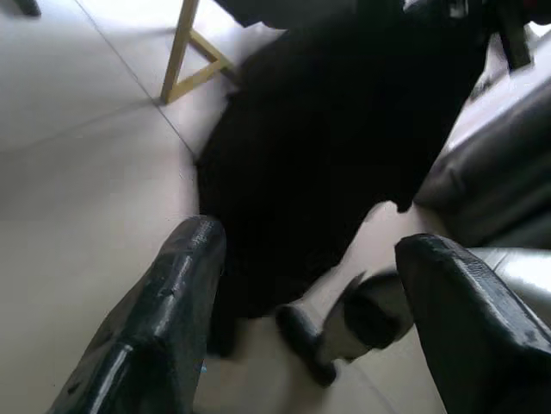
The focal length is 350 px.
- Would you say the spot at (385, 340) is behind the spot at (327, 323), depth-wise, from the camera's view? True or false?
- False
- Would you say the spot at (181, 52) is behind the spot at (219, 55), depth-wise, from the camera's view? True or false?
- False
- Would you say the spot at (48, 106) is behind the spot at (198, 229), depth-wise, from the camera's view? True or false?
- True
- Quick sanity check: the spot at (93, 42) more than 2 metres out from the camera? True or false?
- False
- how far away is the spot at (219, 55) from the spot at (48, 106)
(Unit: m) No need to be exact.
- 0.49 metres
